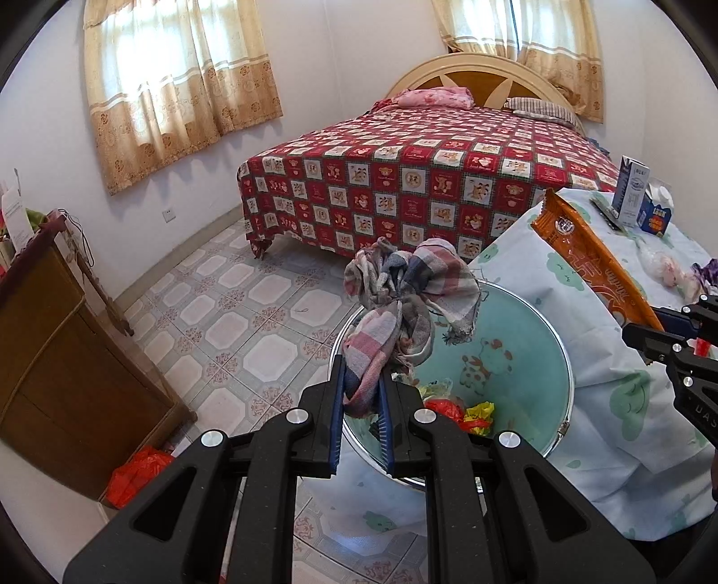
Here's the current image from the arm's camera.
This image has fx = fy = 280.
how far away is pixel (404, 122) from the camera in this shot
approx. 125.2 cm
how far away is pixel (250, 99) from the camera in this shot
approx. 167.6 cm
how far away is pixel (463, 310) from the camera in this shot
approx. 13.5 cm
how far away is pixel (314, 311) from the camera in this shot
approx. 116.8 cm
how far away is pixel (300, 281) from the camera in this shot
approx. 132.4 cm
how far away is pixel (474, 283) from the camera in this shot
approx. 13.7 cm
